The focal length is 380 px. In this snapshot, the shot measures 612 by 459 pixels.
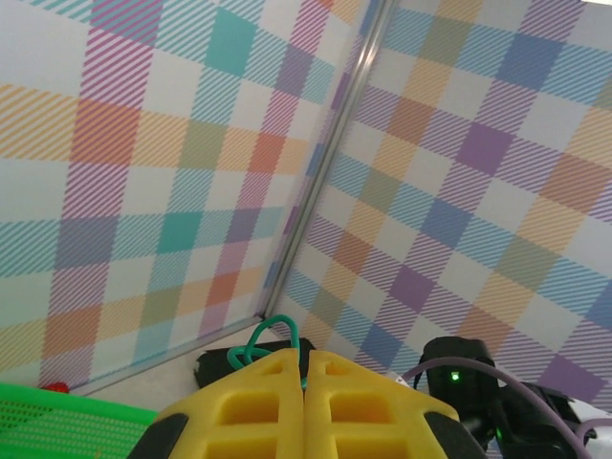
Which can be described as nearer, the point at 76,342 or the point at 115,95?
the point at 115,95

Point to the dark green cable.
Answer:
[294, 334]

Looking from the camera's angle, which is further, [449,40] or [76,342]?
[449,40]

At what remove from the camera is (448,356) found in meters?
0.404

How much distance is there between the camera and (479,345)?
0.412 m

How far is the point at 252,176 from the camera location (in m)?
0.814

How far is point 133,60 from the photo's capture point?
1.661 ft

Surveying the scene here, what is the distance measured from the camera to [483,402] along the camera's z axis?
0.380 metres

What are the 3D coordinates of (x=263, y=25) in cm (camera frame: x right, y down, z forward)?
(-6.4, -35.4, 64.3)

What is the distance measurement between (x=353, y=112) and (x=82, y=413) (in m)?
0.818

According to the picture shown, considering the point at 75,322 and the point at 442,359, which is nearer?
the point at 442,359

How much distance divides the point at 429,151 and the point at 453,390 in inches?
23.03

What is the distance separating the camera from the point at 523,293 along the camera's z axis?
760mm

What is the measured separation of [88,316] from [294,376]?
69.6 centimetres

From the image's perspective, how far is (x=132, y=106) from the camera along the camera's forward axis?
1.760 ft

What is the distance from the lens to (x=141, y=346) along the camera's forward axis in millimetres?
796

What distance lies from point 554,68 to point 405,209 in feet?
1.279

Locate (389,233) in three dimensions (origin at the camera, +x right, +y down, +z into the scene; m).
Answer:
(0.216, 0.007, 0.913)
